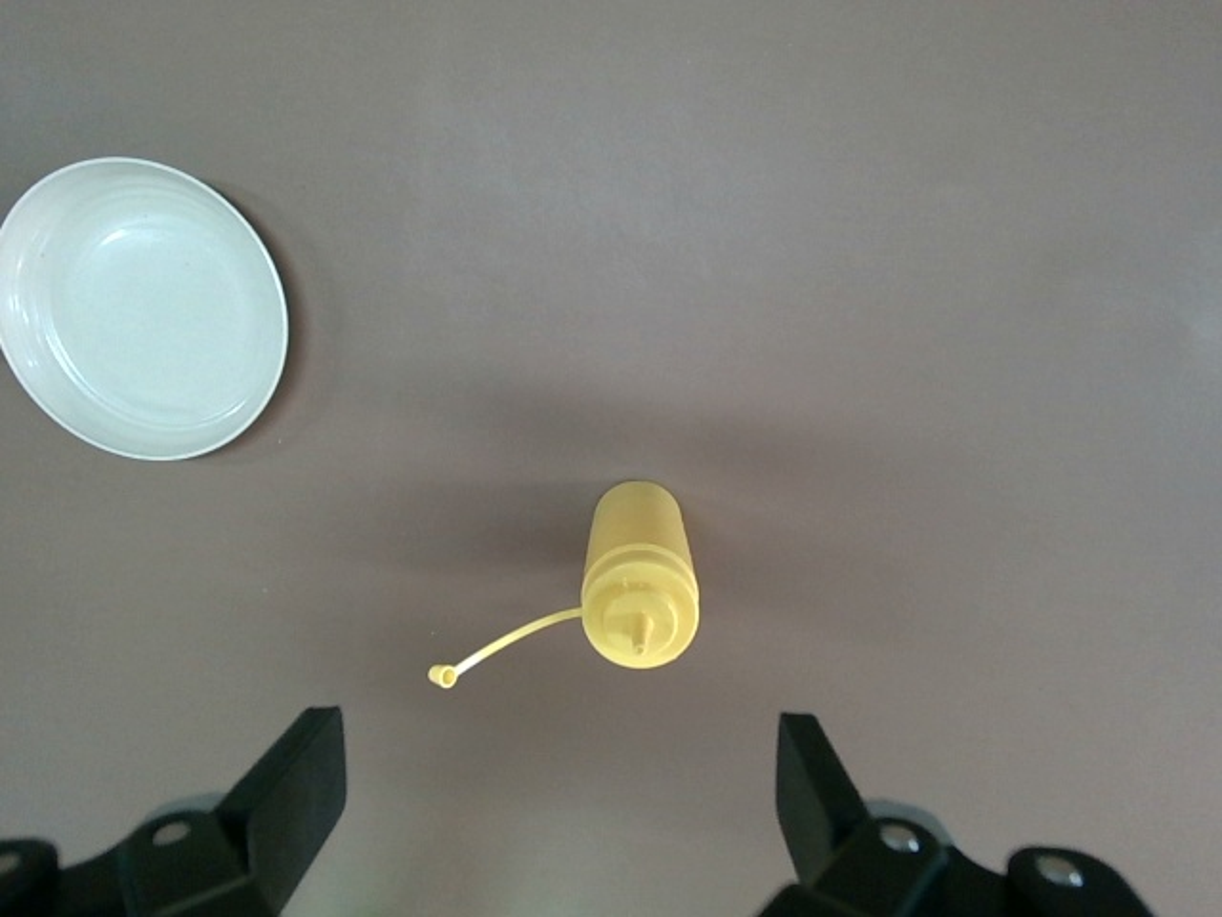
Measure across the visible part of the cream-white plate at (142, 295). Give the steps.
Real size ~ 19.9 cm
Edges: (144, 161), (144, 457)
Size in pixels = 457 - 161 = 296 px
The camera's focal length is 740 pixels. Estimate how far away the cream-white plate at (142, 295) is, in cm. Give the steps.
Distance = focal length * real size / size in pixels = 740 * 19.9 / 296 = 49.7 cm
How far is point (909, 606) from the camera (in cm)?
56.0
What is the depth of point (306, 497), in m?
0.545
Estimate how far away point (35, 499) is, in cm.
54.8
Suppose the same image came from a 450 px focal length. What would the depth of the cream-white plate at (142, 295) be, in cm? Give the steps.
Distance = focal length * real size / size in pixels = 450 * 19.9 / 296 = 30.3 cm
